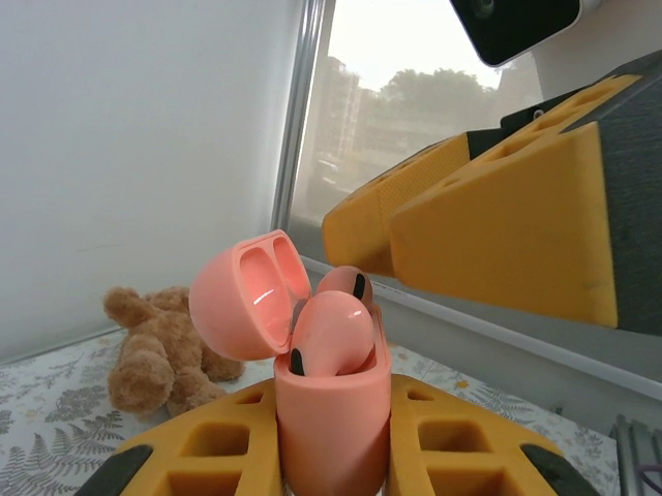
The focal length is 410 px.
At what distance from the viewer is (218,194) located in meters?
0.832

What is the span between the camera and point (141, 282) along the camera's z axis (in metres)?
0.741

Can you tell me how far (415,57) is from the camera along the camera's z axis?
31.10 inches

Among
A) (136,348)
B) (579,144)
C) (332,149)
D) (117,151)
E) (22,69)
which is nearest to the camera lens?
(579,144)

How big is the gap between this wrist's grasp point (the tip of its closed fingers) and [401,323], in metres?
0.824

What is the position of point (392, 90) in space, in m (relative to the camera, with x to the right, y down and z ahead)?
(0.134, -0.320, 0.823)

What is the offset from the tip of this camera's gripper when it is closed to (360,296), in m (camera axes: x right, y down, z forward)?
(0.006, -0.024, 0.002)

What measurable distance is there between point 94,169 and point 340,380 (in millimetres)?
669

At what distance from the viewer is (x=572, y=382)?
73.0 centimetres

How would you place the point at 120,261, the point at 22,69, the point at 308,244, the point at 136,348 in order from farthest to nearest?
the point at 308,244 → the point at 120,261 → the point at 22,69 → the point at 136,348

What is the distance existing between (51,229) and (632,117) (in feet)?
2.270

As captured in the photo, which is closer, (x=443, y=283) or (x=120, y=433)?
(x=443, y=283)

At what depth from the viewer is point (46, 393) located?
19.51 inches

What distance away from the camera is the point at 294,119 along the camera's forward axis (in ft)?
2.921

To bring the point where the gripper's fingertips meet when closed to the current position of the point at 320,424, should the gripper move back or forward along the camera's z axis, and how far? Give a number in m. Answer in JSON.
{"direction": "back", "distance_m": 0.026}

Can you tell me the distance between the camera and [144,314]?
0.538m

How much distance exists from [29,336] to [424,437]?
713mm

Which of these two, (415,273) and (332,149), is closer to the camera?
(415,273)

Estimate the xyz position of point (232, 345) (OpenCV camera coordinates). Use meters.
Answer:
(-0.017, 0.017, 0.073)

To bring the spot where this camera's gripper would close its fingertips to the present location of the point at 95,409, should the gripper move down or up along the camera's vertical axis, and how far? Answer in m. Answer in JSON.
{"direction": "down", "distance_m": 0.160}

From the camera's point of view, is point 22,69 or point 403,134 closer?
point 22,69

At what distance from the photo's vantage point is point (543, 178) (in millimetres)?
67

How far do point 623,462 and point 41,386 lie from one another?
2.548ft

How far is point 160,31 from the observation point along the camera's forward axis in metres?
0.637

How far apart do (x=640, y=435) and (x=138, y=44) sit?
0.978 m

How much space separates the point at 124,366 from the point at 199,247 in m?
0.442

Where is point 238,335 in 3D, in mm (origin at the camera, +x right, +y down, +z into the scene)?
(-15, 15, 71)
